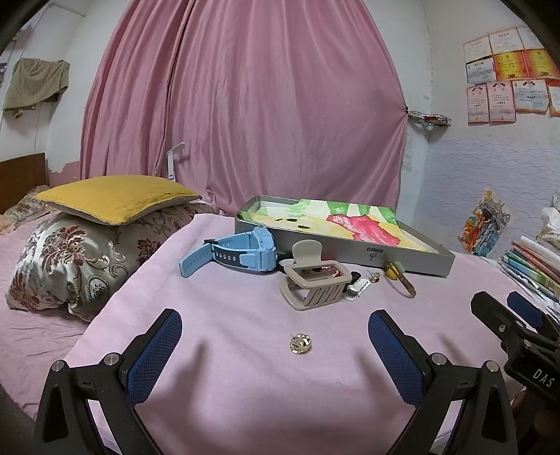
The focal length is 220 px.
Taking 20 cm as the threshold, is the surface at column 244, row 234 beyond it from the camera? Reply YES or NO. YES
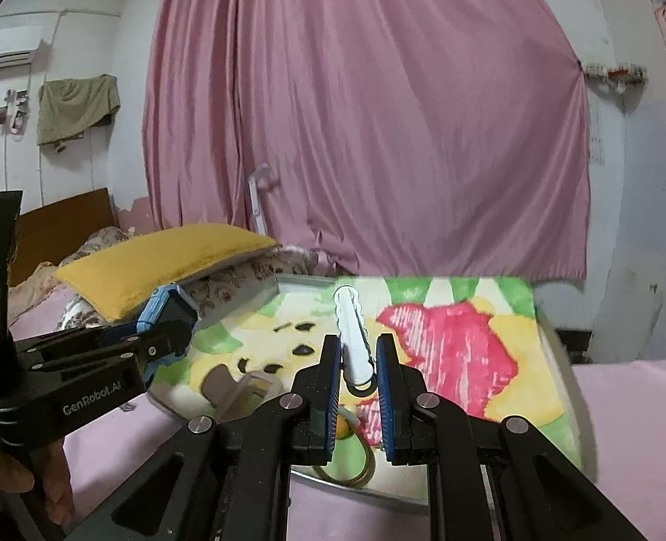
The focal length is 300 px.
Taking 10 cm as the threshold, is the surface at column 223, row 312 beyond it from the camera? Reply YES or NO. YES
